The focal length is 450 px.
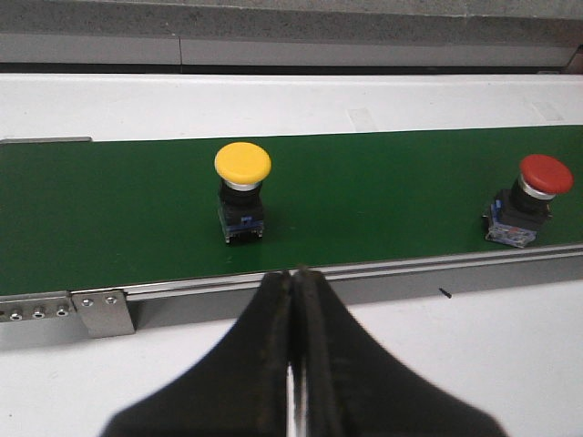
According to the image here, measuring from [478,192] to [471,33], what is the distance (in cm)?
29.8

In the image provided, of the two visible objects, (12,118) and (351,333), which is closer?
(351,333)

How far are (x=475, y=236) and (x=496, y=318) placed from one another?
0.088 metres

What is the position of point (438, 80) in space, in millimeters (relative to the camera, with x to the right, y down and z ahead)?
(211, -169, 646)

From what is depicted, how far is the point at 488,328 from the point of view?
0.399 meters

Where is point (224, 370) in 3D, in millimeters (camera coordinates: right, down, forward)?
(-11, 27, 71)

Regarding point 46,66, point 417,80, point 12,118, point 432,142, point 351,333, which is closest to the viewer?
point 351,333

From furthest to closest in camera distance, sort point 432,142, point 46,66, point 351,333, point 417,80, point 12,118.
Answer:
point 417,80
point 46,66
point 12,118
point 432,142
point 351,333

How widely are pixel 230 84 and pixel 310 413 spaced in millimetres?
550

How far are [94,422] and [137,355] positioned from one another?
0.170 feet

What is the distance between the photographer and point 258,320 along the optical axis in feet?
0.296

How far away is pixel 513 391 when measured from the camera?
364mm

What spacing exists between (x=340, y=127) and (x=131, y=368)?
357mm

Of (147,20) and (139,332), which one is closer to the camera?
(139,332)

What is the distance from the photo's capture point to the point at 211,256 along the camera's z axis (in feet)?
1.097

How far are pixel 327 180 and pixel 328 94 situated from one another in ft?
0.752

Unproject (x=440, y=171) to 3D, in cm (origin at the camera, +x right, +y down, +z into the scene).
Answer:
(14.1, -2.5, 42.6)

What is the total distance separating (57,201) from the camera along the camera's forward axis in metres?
0.351

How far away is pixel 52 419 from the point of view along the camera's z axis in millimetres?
313

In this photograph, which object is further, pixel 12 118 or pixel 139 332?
pixel 12 118

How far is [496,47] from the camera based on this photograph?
2.106 feet

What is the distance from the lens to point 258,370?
0.071m

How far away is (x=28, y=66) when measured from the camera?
1.807 feet
